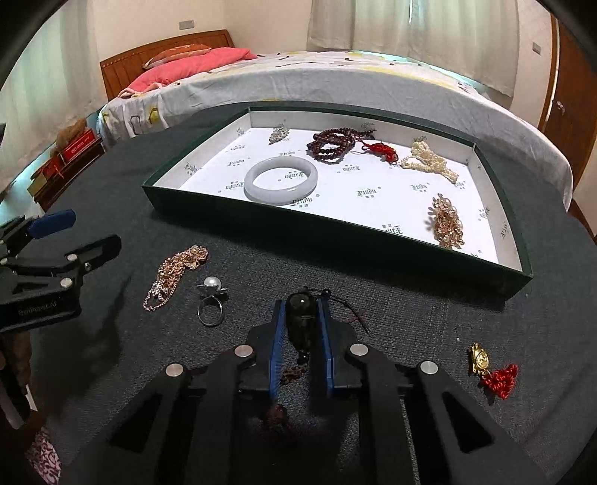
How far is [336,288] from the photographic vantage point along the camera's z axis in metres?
0.139

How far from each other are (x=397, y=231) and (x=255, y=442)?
0.550 ft

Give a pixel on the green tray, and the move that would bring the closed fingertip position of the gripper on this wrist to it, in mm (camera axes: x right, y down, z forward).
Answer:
(336,235), offset (19, -45, 3)

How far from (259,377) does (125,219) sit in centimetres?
23.9

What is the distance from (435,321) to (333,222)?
8.8cm

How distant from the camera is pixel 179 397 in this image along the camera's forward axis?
50 millimetres

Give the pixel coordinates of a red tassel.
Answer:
(501, 381)

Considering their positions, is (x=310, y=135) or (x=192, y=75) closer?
(x=310, y=135)

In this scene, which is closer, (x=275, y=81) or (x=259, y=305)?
(x=259, y=305)

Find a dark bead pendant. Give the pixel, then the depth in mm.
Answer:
[300, 320], 109 mm

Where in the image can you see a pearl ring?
[211,299]

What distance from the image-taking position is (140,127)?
2.298ft

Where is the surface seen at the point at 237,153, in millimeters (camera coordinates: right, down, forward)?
(-80, -120, 257)

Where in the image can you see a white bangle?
(282, 181)

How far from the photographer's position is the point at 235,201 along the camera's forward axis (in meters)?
0.141

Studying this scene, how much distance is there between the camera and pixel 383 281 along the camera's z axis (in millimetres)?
140

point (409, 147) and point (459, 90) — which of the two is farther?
point (459, 90)

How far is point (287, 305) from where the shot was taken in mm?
114

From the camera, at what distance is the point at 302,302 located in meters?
0.112

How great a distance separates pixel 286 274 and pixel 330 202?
76 millimetres

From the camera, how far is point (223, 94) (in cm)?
52.1

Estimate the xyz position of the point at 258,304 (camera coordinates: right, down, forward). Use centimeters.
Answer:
(-2.6, 3.3, 13.4)

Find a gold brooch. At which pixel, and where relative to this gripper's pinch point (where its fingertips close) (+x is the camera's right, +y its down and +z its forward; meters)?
(448, 220), offset (0.115, -0.060, 0.025)
